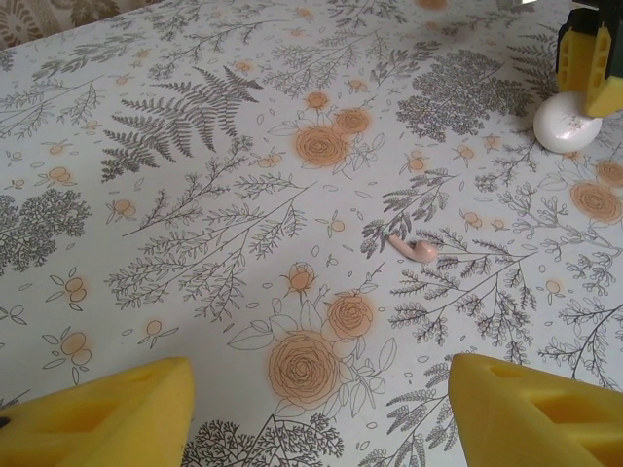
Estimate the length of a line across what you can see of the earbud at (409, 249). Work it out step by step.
Real span ≈ 2.9 cm
Opposite edges: (393, 246), (437, 254)
Span in the image = √((437 − 393)² + (254 − 246)²) = 45 px
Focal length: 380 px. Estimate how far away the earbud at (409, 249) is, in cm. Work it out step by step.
Depth = focal length × real span / span in the image = 380 × 2.9 / 45 = 24.5 cm
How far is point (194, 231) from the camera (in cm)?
25.5
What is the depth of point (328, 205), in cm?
27.4
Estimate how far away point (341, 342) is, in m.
0.221
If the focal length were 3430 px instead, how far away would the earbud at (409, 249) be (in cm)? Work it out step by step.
Depth = focal length × real span / span in the image = 3430 × 2.9 / 45 = 221.0 cm
